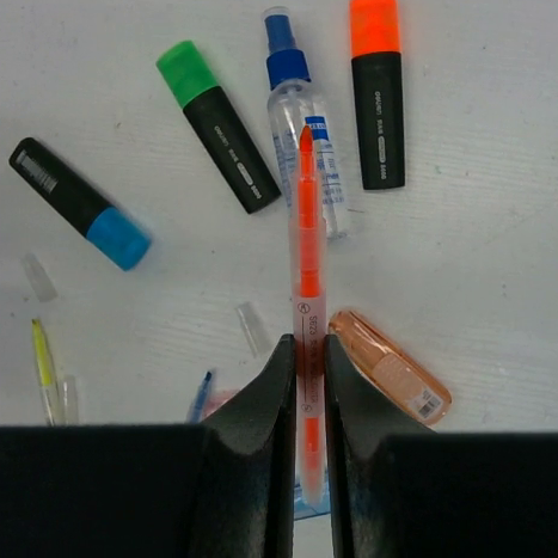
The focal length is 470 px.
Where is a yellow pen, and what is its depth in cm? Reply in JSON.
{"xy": [48, 384], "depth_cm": 31.6}
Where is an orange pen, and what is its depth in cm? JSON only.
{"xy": [308, 224], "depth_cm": 11.8}
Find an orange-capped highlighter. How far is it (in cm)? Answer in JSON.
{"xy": [376, 62], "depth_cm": 25.4}
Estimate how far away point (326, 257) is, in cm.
28.4
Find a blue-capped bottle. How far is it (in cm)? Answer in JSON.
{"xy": [295, 103], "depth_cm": 25.1}
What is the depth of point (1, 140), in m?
0.306
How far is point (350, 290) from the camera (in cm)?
28.4
